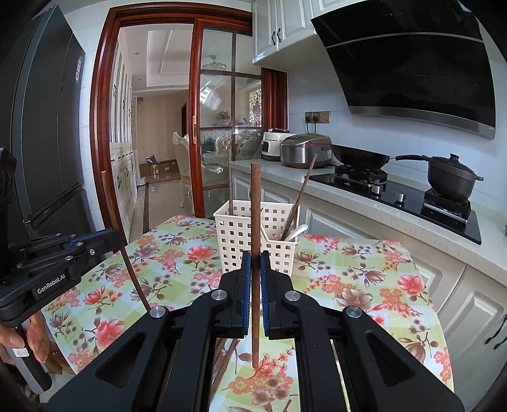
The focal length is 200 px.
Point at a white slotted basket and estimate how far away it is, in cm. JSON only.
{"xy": [233, 229], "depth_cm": 34.7}
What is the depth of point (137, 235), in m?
2.00
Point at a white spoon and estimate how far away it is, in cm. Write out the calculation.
Location: (301, 228)
Endpoints: (284, 240), (307, 225)
Apparent size = sqrt((307 - 284)^2 + (240 - 225)^2) = 27 px
True size: about 4.9 cm
Depth = focal length * true size / apparent size = 200 * 4.9 / 27 = 36.3 cm
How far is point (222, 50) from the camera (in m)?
1.26
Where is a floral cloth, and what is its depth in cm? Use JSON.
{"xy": [175, 260], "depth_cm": 44.9}
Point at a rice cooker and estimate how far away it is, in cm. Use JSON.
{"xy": [272, 139], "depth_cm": 140.0}
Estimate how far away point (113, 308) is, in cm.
27.7
